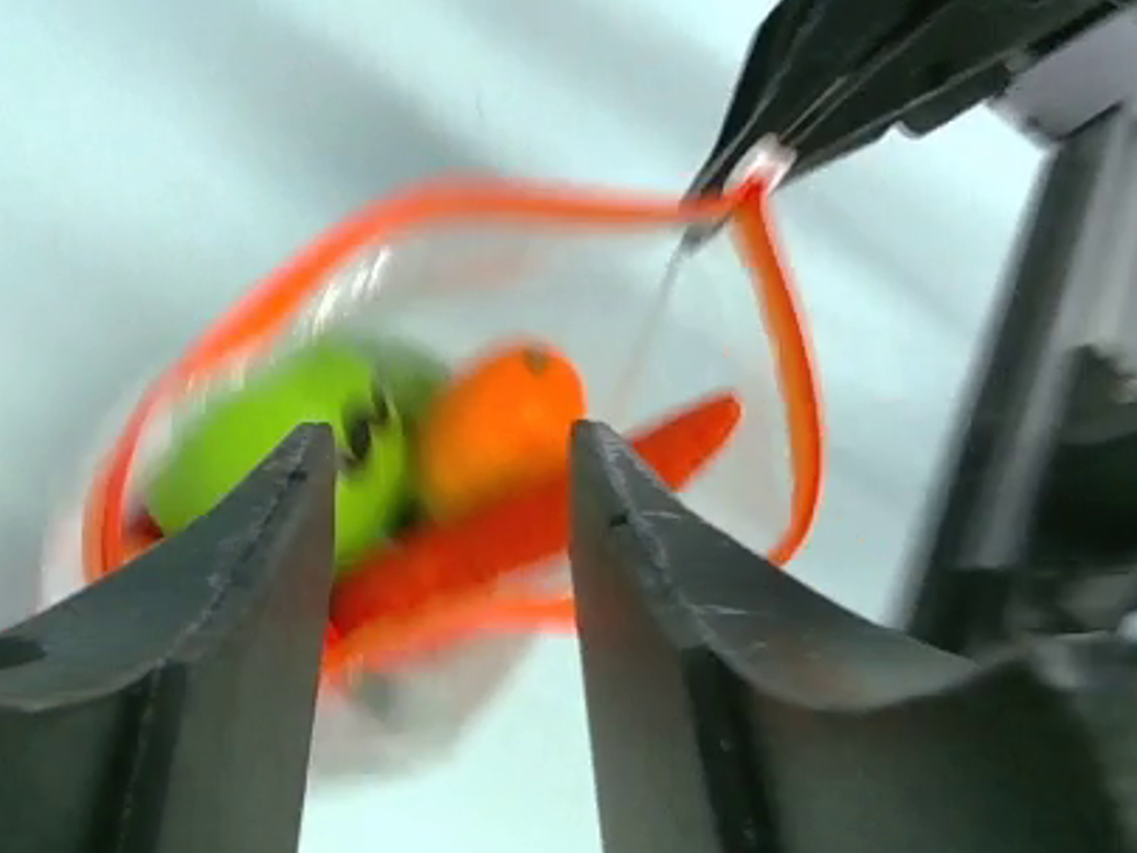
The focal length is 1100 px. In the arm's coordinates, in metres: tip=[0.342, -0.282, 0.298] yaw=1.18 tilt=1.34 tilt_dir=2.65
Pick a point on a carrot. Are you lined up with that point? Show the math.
Carrot: pixel (443, 564)
Going straight down, the gripper lands at: (151, 690)
Error right in the picture ≈ 0.065 m
Error up in the picture ≈ 0.026 m
Picture right, in the arm's axes = (cos(yaw), sin(yaw)) = (cos(1.18), sin(1.18)) = (0.381, 0.925)
Picture up, in the arm's axes = (-sin(yaw), cos(yaw)) = (-0.925, 0.381)
Move = error right · picture right + error up · picture up = 0.065 · (0.381, 0.925) + 0.026 · (-0.925, 0.381) = (0.001, 0.070) m
Target = tip + move = (0.342, -0.282) + (0.001, 0.070) = (0.343, -0.212) m
Length of the move = √(0.001² + 0.070²) = 0.070 m
Lined up (within 0.02 m)? 0.070 ≥ 0.02, so no
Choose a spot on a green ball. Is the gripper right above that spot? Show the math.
Green ball: pixel (325, 384)
Going straight down, the gripper lands at: (151, 690)
Error right in the picture ≈ 0.028 m
Error up in the picture ≈ 0.080 m
Picture right, in the arm's axes = (cos(yaw), sin(yaw)) = (cos(1.18), sin(1.18)) = (0.381, 0.925)
Picture up, in the arm's axes = (-sin(yaw), cos(yaw)) = (-0.925, 0.381)
Move = error right · picture right + error up · picture up = 0.028 · (0.381, 0.925) + 0.080 · (-0.925, 0.381) = (-0.063, 0.056) m
Target = tip + move = (0.342, -0.282) + (-0.063, 0.056) = (0.279, -0.226) m
Length of the move = √((-0.063)² + 0.056²) = 0.084 m
Lined up (within 0.02 m)? 0.084 ≥ 0.02, so no
